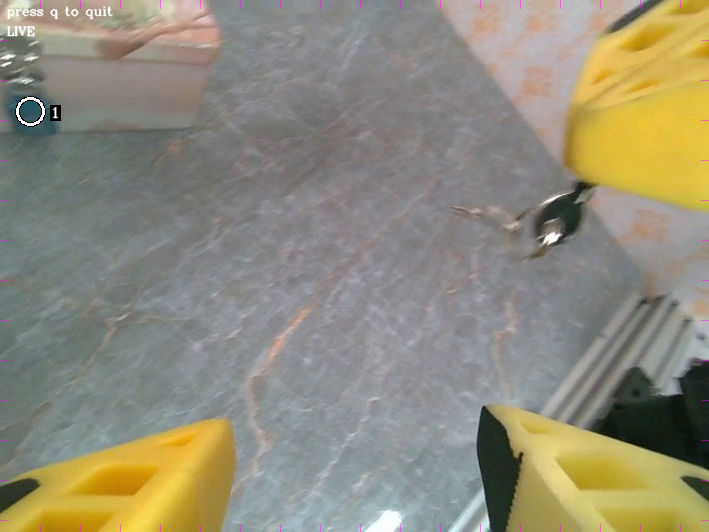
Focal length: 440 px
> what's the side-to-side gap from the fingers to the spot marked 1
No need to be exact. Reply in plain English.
21 cm to the left, approximately.
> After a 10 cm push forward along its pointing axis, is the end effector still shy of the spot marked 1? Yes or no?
Yes.
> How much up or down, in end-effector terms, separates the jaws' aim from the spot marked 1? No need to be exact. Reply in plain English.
4 cm up in the wrist view.
